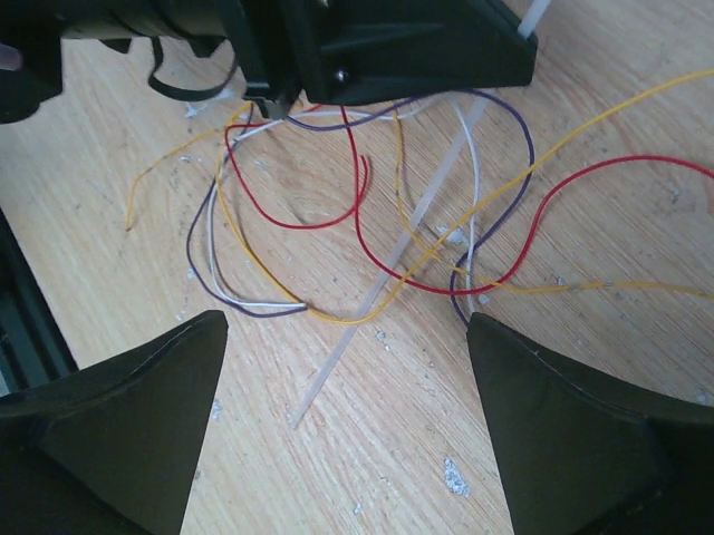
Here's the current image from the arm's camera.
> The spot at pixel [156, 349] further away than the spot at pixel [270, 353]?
no
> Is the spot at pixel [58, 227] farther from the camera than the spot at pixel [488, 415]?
yes
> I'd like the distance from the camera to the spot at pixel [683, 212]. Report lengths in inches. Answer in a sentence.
The image puts the spot at pixel [683, 212] at a depth of 7.3 in.
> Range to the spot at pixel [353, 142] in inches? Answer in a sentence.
Looking through the camera, the spot at pixel [353, 142] is about 9.8 in away.
